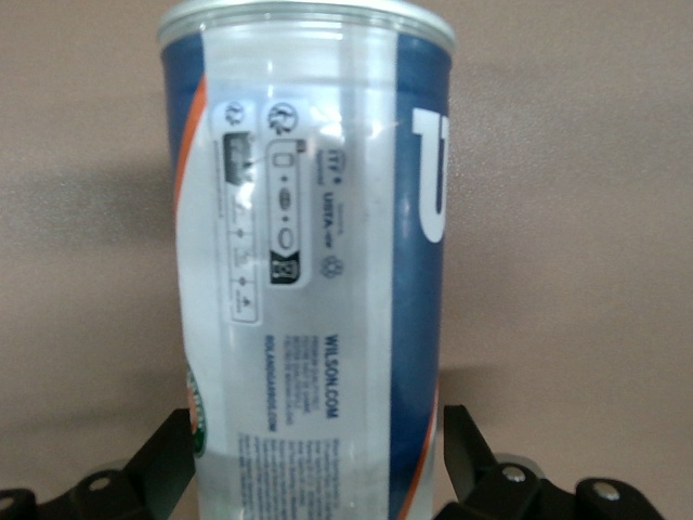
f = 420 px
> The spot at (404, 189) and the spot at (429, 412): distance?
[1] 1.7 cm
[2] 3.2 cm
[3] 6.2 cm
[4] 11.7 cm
3
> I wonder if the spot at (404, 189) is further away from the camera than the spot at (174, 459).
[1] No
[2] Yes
1
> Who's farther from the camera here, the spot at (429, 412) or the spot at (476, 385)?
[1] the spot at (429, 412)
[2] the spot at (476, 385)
2
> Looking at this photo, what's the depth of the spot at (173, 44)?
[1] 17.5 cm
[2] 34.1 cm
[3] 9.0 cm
3
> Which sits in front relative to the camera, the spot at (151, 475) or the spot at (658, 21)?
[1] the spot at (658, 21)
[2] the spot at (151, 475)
2
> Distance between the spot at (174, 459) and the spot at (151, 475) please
1.5 cm
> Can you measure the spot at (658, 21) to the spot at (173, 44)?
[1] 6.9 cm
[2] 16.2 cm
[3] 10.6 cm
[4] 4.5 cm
2
